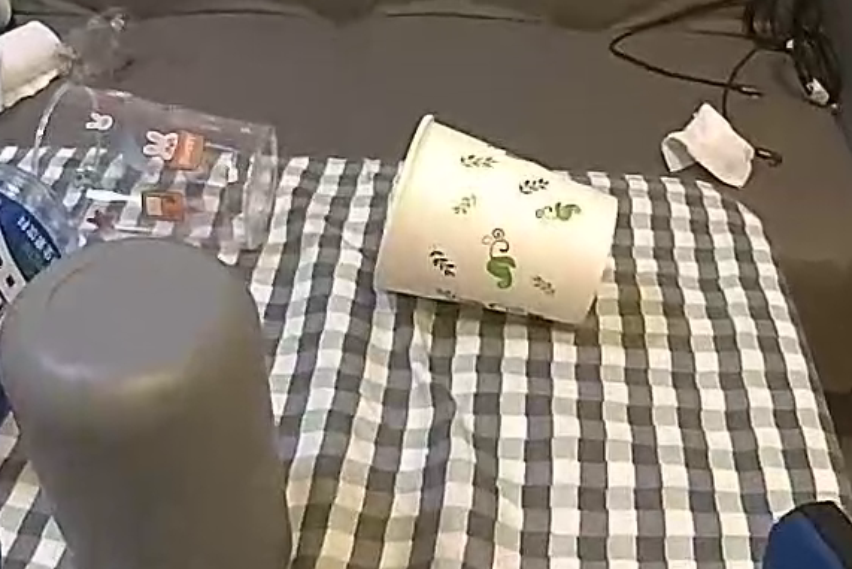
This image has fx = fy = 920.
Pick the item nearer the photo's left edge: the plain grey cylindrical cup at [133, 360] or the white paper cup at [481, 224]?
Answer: the plain grey cylindrical cup
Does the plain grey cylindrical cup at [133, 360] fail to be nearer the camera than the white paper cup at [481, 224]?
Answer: no
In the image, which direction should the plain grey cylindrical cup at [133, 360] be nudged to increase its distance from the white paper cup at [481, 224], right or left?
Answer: left
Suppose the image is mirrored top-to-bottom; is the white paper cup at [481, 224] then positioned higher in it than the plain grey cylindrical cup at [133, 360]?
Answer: no
